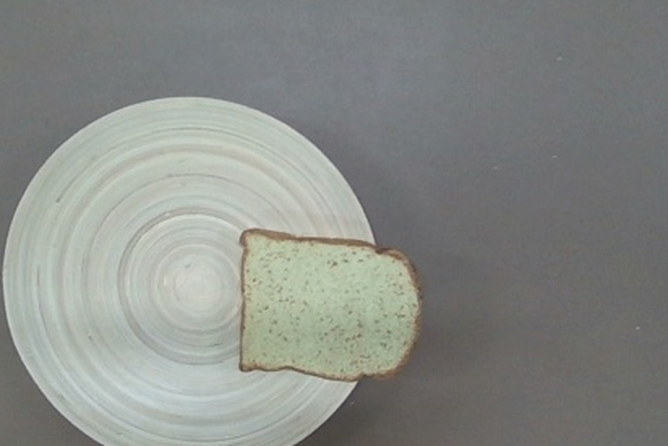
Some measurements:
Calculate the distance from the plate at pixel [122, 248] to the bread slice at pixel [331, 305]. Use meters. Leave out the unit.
0.178

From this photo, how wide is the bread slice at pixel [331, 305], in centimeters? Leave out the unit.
14.0

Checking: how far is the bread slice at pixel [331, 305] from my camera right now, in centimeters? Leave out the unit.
48.3

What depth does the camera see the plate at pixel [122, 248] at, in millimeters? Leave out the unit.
515

